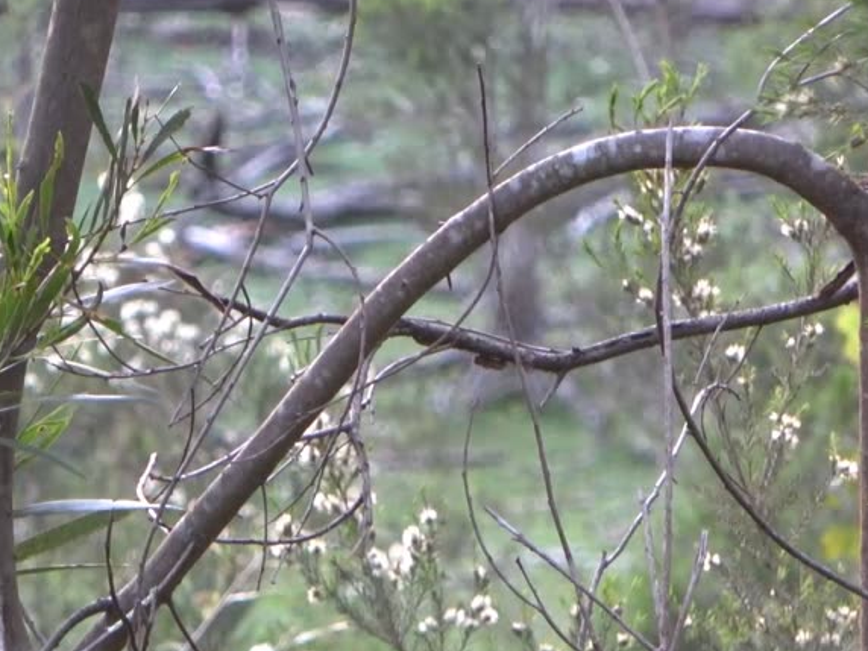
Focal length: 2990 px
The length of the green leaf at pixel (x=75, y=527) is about 14cm.
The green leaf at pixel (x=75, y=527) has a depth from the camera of 284cm.
